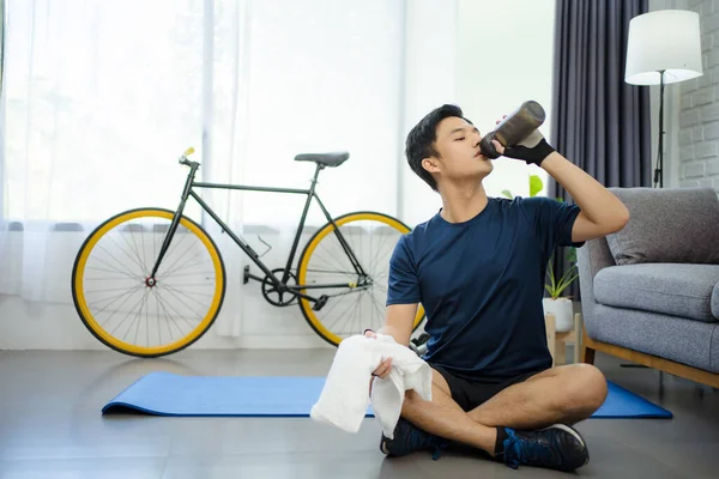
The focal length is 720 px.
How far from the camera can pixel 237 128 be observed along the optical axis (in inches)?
135

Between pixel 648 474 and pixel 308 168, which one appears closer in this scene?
pixel 648 474

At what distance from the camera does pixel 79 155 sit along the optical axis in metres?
3.33

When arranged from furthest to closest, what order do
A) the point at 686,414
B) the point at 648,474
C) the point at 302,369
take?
the point at 302,369
the point at 686,414
the point at 648,474

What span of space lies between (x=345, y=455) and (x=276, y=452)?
0.17 meters

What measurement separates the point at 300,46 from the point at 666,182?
81.2 inches

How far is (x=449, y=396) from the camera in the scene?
1665mm

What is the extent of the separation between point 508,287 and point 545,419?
0.30 m

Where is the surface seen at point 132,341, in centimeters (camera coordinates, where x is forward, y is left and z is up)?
(338, 106, -48)

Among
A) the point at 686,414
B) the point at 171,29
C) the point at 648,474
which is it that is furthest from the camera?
the point at 171,29

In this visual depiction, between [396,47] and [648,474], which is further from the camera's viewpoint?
[396,47]

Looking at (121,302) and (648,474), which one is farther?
(121,302)

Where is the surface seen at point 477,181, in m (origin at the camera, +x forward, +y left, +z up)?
(1.73, -0.28, 0.14)

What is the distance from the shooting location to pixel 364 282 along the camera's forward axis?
11.2 feet

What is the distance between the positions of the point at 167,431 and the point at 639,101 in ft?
9.71

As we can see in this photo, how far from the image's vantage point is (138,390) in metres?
2.34

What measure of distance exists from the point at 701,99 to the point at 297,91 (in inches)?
81.9

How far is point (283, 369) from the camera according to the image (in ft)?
9.55

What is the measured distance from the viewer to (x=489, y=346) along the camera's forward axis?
1.67m

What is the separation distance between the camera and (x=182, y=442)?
1.78m

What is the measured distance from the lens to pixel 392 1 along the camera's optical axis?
3.62 meters

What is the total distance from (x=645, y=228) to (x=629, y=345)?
47 centimetres

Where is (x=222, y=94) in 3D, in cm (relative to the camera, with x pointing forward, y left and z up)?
(344, 65, 69)
